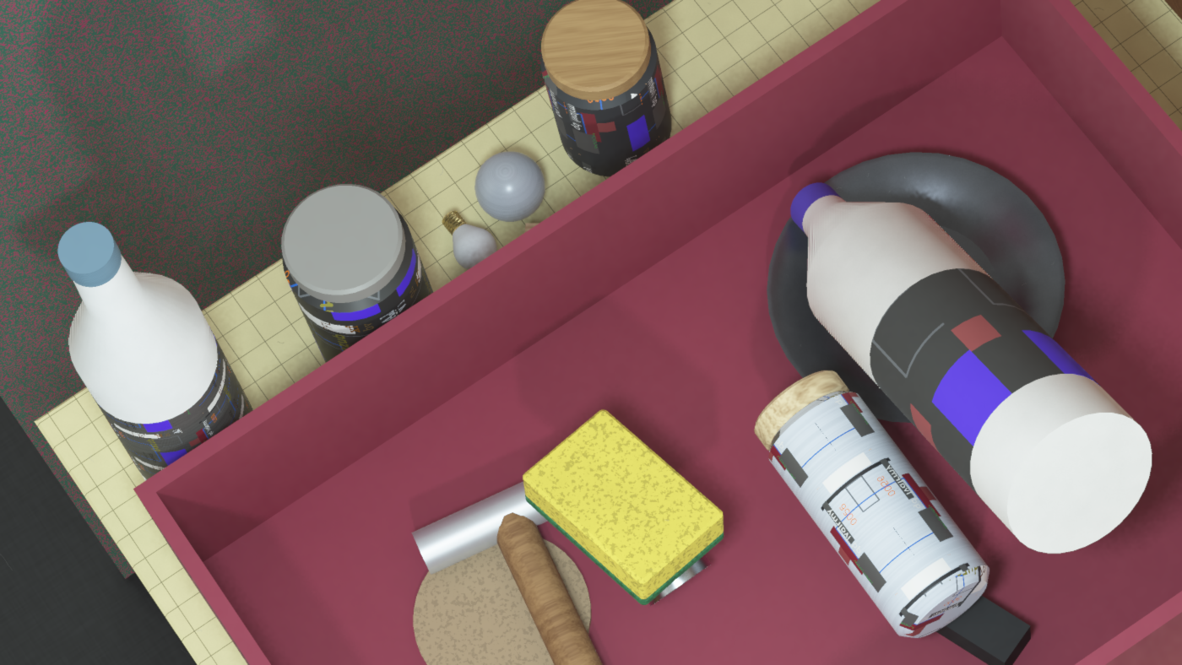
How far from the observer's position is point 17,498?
306.4cm

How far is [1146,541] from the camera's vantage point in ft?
7.022

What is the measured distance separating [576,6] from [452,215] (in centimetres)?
15.6

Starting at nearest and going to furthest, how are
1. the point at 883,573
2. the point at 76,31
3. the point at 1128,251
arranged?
the point at 883,573
the point at 1128,251
the point at 76,31

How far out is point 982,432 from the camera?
1985 millimetres

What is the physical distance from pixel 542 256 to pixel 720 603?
22.5cm

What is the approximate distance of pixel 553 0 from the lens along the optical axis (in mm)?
2701

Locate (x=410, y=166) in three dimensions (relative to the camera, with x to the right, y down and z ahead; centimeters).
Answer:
(-13.3, -12.3, 276.9)

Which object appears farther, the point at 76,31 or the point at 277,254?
the point at 277,254

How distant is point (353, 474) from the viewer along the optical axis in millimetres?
2216

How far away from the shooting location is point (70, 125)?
2.452 m

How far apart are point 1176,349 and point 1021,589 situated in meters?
0.174

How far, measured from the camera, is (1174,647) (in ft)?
6.717

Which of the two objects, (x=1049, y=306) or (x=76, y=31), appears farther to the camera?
(x=76, y=31)

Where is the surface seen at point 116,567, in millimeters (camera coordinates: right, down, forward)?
(-384, 190, 3029)

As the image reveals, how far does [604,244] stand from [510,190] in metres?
0.084

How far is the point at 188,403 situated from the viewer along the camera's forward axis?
2.079 meters

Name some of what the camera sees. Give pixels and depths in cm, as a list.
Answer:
- ball (510, 186): 223.8 cm
- block (989, 633): 210.6 cm
